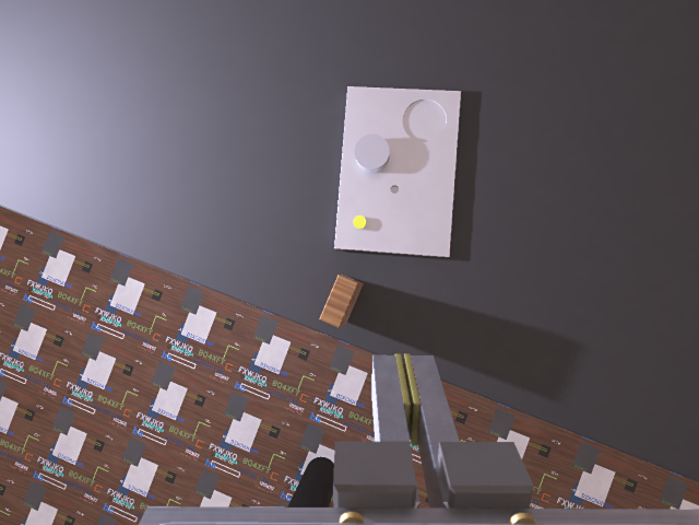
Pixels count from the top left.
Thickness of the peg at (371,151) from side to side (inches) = 1.5
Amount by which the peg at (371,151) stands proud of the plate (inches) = 0.7
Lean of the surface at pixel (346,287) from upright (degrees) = 90
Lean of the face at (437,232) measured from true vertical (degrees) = 90
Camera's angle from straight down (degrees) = 6
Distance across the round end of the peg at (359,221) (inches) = 0.5
